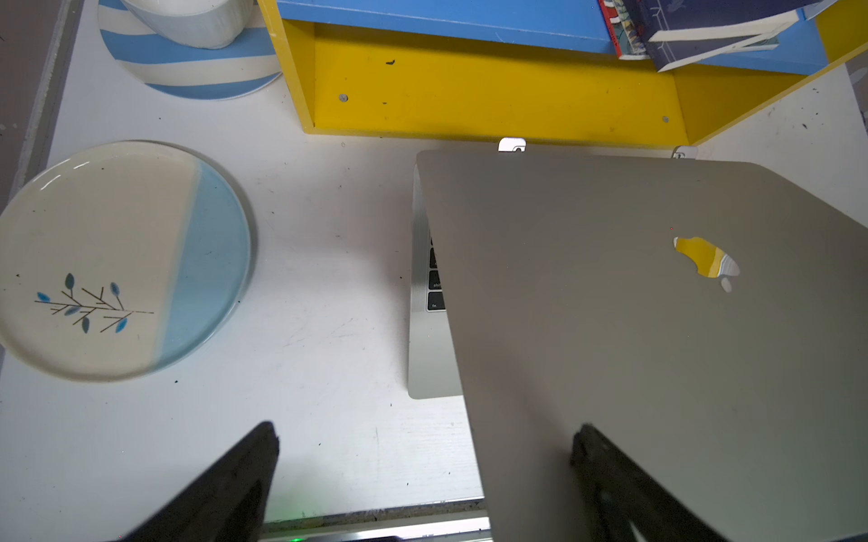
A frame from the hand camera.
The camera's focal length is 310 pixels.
Question: Where do I need to move, side to side and up and down, to be pointing at the striped plate located at column 200, row 74?
Answer: 24.5 centimeters to the left and 11.2 centimeters up

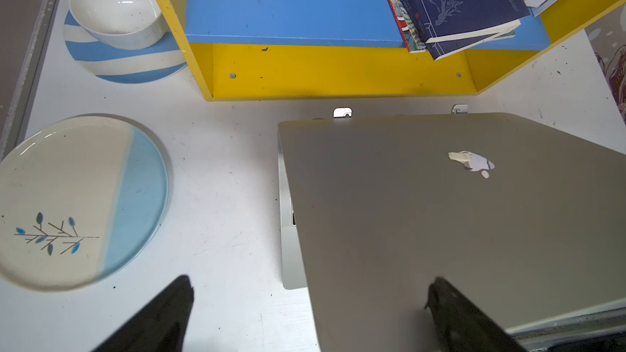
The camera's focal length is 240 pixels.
Question: Where do I need to move, side to side and up and down, to be pointing at the striped plate located at column 145, row 65?
Answer: 26.4 centimeters to the left and 2.6 centimeters up

